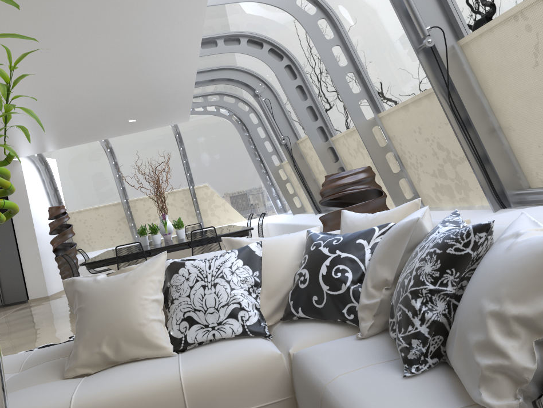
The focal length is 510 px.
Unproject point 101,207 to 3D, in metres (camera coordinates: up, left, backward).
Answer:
(-0.07, 3.87, -11.51)

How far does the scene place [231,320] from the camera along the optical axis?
2.48 meters

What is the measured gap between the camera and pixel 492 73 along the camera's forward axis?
3.30 m

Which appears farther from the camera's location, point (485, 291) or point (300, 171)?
point (300, 171)

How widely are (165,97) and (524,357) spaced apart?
6.92 metres

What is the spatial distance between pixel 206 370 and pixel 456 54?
8.73ft

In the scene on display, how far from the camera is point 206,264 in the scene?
8.74ft

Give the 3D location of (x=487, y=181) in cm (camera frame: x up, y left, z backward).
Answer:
(16, -152, -359)

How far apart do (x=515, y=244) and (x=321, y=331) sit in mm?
1164

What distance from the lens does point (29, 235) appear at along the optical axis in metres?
10.4

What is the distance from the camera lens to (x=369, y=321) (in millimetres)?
2087

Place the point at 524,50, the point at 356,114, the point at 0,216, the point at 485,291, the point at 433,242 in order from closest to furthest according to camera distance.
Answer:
the point at 0,216
the point at 485,291
the point at 433,242
the point at 524,50
the point at 356,114

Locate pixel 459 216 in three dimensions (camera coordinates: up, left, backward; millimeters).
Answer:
(-49, -747, -2028)

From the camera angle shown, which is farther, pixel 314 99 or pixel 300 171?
pixel 300 171

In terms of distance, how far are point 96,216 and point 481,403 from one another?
37.0ft

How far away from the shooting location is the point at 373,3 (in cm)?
427

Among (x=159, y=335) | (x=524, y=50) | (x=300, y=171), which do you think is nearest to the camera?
(x=159, y=335)

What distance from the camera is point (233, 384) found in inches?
85.5

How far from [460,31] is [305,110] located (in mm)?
3213

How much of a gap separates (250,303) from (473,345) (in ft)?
4.48

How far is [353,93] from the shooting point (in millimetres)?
5049

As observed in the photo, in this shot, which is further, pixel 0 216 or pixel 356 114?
pixel 356 114

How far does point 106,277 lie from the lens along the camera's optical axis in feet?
8.78
